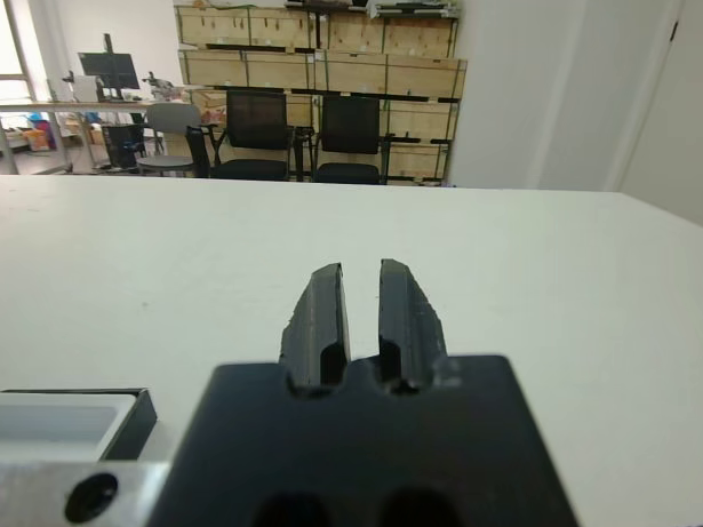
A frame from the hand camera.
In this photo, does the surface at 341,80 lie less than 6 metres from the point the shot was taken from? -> Yes
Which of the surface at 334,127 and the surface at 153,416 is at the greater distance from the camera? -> The surface at 334,127
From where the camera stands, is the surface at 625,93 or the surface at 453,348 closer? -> The surface at 453,348
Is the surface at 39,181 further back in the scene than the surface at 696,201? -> No
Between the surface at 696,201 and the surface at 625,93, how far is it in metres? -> 0.85 metres
